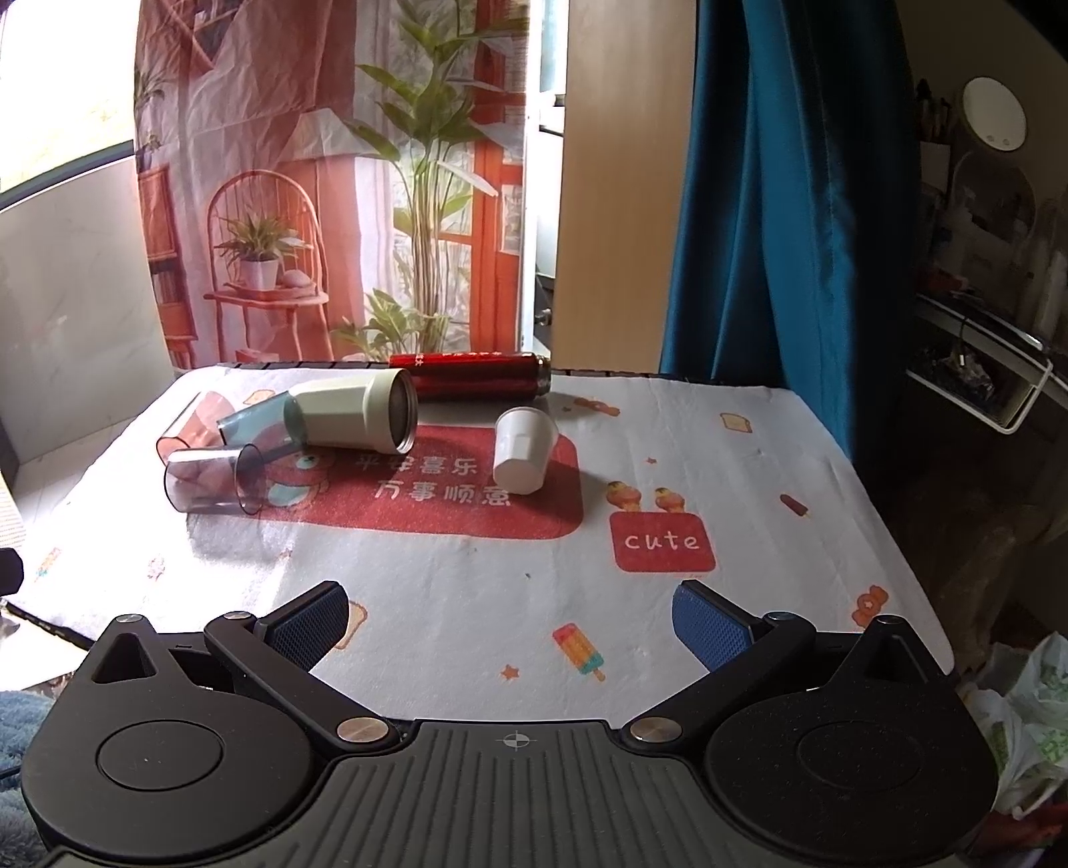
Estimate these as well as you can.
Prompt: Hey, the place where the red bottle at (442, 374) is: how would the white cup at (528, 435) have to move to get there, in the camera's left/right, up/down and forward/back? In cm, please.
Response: 9.8 left, 8.0 up, 11.8 forward

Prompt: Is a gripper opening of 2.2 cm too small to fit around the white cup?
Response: yep

